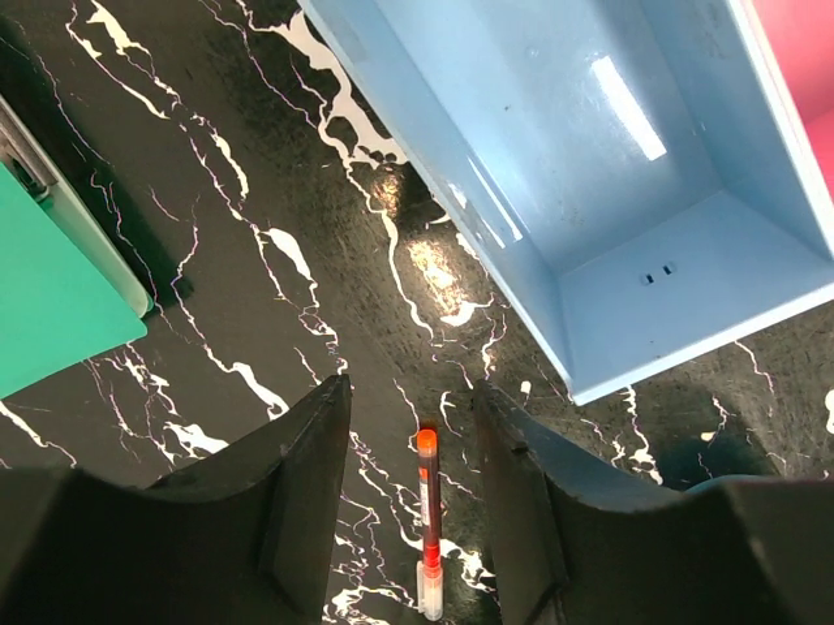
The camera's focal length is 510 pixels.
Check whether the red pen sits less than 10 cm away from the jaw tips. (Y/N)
N

